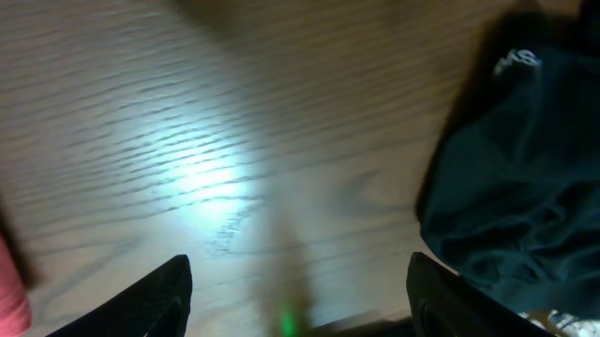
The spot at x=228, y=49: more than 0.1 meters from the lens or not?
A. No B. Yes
B. Yes
